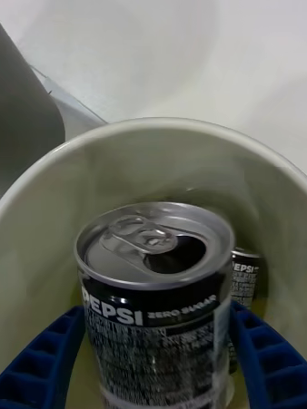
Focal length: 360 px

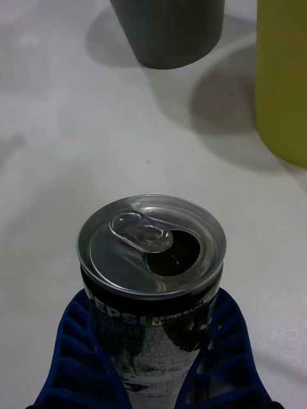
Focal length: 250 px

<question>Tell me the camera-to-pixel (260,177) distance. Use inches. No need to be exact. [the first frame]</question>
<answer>8</answer>
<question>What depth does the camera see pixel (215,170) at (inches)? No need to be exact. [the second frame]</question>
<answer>12</answer>
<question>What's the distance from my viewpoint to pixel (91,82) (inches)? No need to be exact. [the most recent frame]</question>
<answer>17</answer>
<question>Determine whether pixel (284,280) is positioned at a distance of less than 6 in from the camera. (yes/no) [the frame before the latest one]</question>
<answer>no</answer>
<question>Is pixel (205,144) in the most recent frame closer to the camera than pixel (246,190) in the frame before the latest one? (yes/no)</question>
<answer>no</answer>
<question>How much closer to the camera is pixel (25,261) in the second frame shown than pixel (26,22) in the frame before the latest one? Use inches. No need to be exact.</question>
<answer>6</answer>
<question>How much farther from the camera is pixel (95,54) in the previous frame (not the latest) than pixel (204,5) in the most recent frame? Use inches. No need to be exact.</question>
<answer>5</answer>
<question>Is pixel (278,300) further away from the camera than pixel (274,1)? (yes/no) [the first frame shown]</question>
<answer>no</answer>
